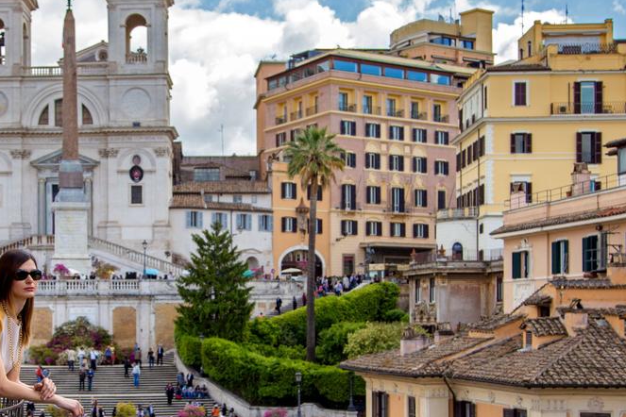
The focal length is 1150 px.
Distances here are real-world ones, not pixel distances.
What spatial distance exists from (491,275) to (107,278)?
24693mm

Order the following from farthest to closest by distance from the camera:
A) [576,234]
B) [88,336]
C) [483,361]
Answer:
[88,336], [576,234], [483,361]

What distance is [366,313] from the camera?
59.4 m

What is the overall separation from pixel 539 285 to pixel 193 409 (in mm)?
15247

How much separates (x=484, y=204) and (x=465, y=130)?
15.1 feet

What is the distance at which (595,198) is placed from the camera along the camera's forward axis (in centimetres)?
3630

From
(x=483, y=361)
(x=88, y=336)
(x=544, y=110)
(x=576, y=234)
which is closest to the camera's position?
(x=483, y=361)

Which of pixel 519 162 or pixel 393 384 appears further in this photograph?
pixel 519 162

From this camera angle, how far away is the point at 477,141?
53030 millimetres

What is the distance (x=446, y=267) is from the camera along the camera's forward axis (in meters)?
52.2

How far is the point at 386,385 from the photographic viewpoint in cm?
3239

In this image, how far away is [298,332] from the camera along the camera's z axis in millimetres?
58008

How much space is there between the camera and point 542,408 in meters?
25.5

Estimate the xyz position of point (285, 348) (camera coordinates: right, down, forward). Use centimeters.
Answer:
(-135, 693, 5658)

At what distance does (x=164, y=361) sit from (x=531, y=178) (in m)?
22.0

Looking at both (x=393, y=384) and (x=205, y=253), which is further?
(x=205, y=253)

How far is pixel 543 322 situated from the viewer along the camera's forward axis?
29108 millimetres

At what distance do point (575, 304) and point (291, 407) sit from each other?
21.4 metres

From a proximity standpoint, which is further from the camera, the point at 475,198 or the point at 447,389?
the point at 475,198

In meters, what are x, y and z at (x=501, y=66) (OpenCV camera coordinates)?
(8.18, -6.16, 51.13)

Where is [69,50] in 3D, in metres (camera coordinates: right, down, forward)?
(-15.88, -10.31, 74.67)

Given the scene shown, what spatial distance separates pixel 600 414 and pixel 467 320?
1060 inches

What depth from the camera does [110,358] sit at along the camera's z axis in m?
58.5
